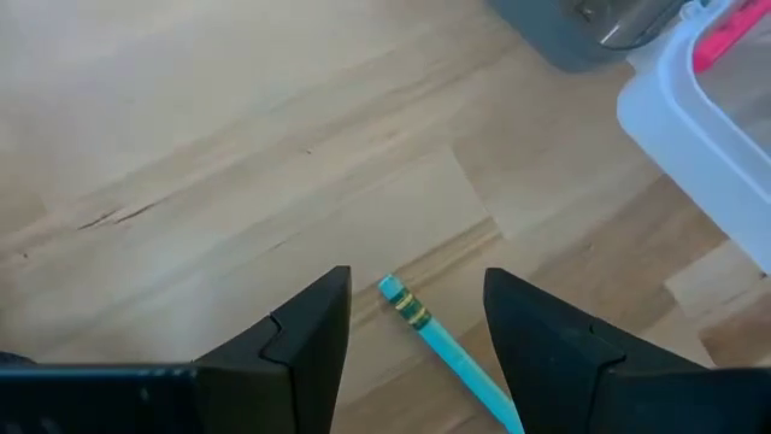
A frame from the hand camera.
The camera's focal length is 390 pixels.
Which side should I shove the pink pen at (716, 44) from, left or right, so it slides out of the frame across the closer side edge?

left

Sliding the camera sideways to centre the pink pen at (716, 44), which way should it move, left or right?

right

